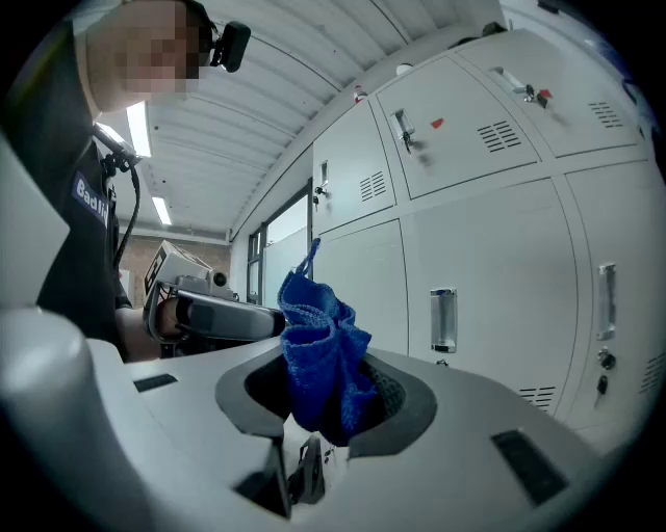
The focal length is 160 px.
Give an estimate of the distance between the spot at pixel <210, 206> and the spot at pixel <350, 361>. Report lengths in centimeters. Tell me briefly.
roughly 367.0 centimeters
I want to know how far the spot at pixel <466, 293> is from the camera. Report lengths in centimeters. Tell me briefly.
The spot at pixel <466, 293> sits about 19.7 centimeters away.
Depth reading at the spot at pixel <471, 301>? Report lengths in centimeters. Tell me briefly.
Roughly 19.0 centimeters.
Which sits further from the lens, the spot at pixel <275, 189> or the spot at pixel <258, 296>? Tell me briefly.
It's the spot at pixel <258, 296>.
Going by depth from the camera, is the spot at pixel <350, 361> the nearer one relative to the spot at pixel <210, 206>?
Yes
Checking: how far is the spot at pixel <377, 181> from my camera right now? Report lengths in centimeters. Tell me briefly.
About 34.0 centimeters.
Checking: how far is the spot at pixel <466, 293> from the spot at pixel <275, 189>? Report lengths in centimeters. Tell me briefly.
Estimated: 244.3 centimeters.
